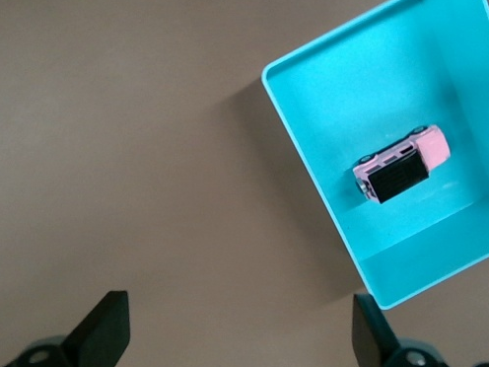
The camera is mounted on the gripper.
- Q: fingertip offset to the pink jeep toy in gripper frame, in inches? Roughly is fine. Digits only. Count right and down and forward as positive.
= [+6, +0, +12]
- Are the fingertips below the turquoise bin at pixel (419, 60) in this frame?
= yes
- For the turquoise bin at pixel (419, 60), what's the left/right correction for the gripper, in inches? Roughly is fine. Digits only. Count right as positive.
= +8
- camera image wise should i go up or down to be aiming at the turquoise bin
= up
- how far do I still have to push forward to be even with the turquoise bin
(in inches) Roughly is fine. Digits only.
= 14
